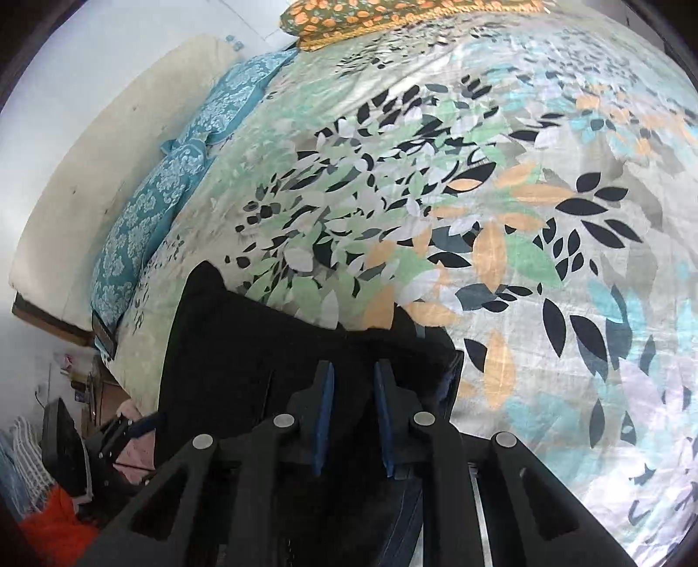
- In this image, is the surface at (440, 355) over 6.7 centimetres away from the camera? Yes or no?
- Yes
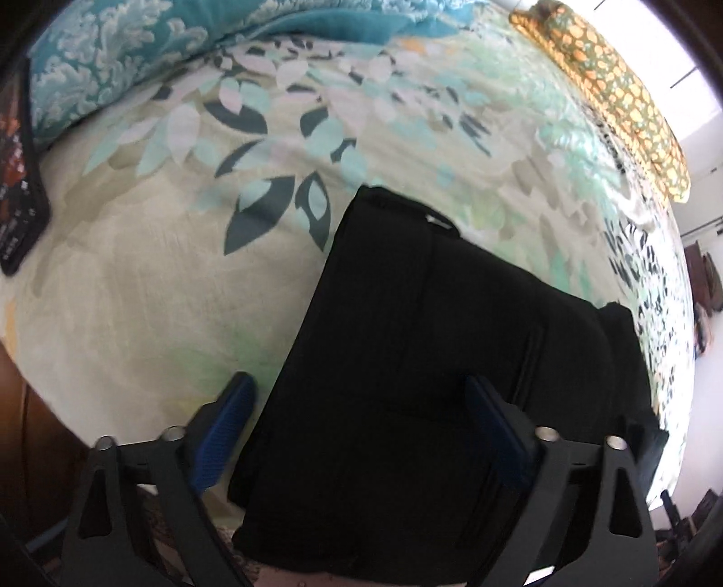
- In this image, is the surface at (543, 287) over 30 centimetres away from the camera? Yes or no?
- No
